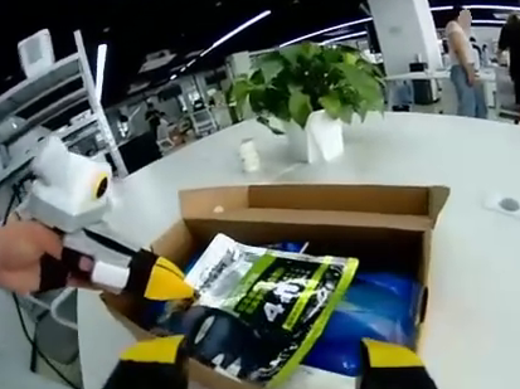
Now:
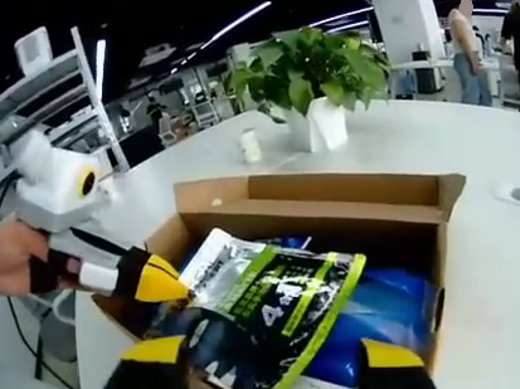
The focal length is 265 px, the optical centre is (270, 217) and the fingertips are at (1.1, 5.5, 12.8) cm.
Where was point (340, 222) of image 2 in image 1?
[335, 229]
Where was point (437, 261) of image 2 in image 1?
[422, 264]
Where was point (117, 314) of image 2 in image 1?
[126, 310]
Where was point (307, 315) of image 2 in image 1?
[305, 311]
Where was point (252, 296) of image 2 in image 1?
[254, 295]
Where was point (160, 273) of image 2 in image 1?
[168, 274]
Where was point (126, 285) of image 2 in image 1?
[136, 283]
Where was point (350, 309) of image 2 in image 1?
[344, 307]
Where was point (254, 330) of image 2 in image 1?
[257, 325]
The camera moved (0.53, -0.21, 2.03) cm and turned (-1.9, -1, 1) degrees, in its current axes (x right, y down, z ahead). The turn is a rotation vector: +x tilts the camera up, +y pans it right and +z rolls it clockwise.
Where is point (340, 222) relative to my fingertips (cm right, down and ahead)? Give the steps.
Same point in image 1: (335, 229)
Lens distortion: small
Corrected for the turn = (335, 229) rotated by (1.9, 1, -1) degrees = (340, 219)
Disparity in y = 219 − 222 = -3 px, too small to triangulate
Depth ≈ 20.5 cm
Right of the camera ≈ 5.6 cm
Down from the camera ≈ 0.4 cm
From the fingertips = (right, down, depth) − fingertips = (5.6, 0.4, 20.5) − (1.1, 5.5, 12.8) = (4.5, -5.1, 7.7) cm
If I closed now, would that point be between the fingertips? no
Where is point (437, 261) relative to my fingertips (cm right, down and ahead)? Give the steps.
Same point in image 1: (422, 264)
Lens distortion: too large to triangulate
Depth ≈ 14.7 cm
Right of the camera ≈ 10.9 cm
Down from the camera ≈ 2.8 cm
From the fingertips = (right, down, depth) − fingertips = (10.9, 2.8, 14.7) − (1.1, 5.5, 12.8) = (9.8, -2.7, 1.9) cm
If I closed now, would that point be between the fingertips? no
